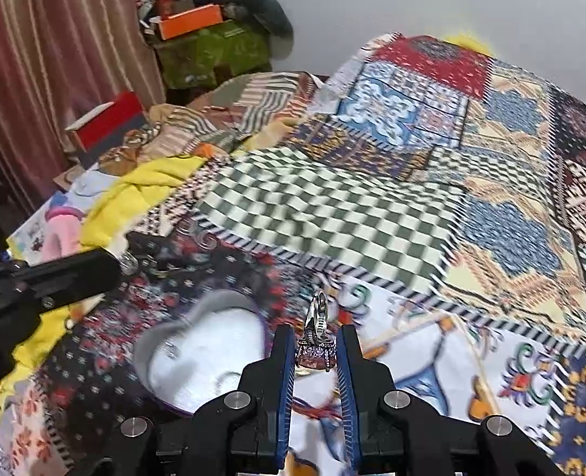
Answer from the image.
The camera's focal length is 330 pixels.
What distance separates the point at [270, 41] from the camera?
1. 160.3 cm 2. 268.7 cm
1
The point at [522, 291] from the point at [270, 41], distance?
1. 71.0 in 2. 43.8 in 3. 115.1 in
1
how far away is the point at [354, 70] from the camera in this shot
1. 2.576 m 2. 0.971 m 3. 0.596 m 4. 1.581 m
3
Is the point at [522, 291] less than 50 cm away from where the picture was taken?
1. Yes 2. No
1
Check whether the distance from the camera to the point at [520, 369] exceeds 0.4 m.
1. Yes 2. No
2
